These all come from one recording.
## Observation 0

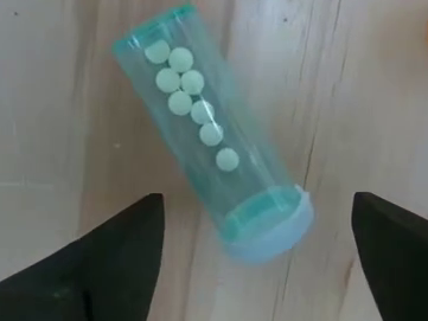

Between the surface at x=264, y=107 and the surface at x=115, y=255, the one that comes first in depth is the surface at x=115, y=255.
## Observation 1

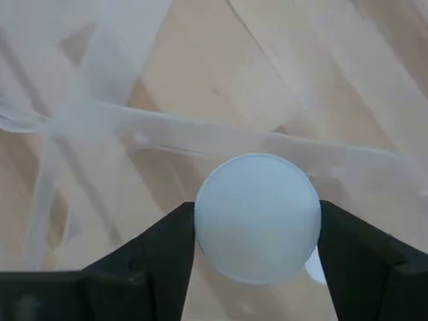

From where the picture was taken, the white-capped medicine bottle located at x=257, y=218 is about 0.10 metres away.
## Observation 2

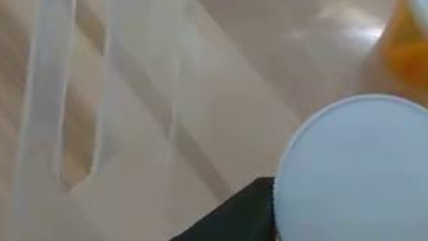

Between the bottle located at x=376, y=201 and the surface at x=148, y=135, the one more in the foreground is the bottle located at x=376, y=201.
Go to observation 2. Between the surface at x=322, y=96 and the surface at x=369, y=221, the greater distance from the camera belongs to the surface at x=322, y=96.
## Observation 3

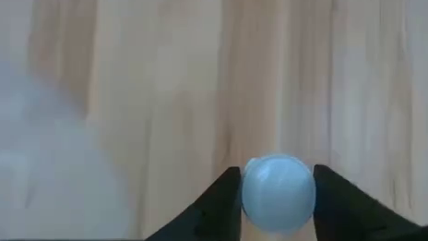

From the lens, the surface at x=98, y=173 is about 0.21 metres away.
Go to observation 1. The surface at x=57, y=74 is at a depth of 0.24 metres.
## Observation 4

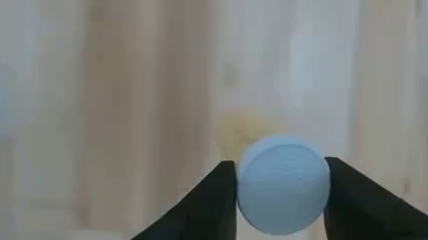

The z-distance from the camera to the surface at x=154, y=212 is 0.24 metres.
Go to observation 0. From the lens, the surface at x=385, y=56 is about 0.12 metres away.
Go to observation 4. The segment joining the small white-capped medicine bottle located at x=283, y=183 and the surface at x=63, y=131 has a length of 0.18 metres.
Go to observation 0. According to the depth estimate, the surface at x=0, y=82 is 0.10 metres from the camera.
